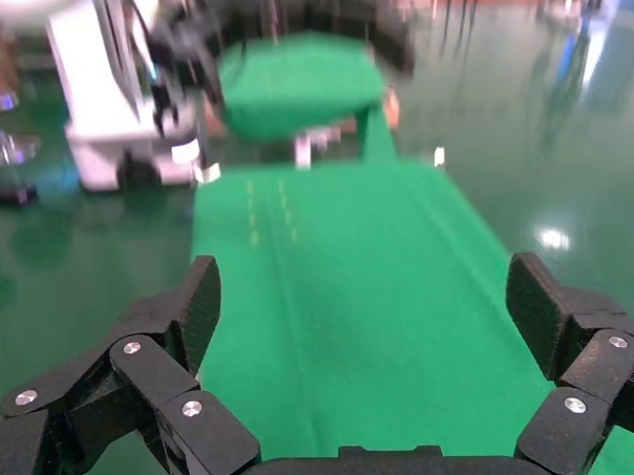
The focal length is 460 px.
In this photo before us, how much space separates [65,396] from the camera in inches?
3.55

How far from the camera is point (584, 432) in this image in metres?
0.07

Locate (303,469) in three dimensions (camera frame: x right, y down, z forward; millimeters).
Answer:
(-2, 35, 68)

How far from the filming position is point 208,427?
78mm

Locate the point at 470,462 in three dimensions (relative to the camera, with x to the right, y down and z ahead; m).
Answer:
(0.023, 0.034, 0.068)

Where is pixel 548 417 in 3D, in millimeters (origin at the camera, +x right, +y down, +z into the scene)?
(40, 31, 76)

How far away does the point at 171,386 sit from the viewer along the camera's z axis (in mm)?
89

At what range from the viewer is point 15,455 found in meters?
0.08

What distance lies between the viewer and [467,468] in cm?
6.7

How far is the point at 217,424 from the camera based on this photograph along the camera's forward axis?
79mm

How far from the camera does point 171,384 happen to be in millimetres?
90

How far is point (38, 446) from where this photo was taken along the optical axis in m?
0.08
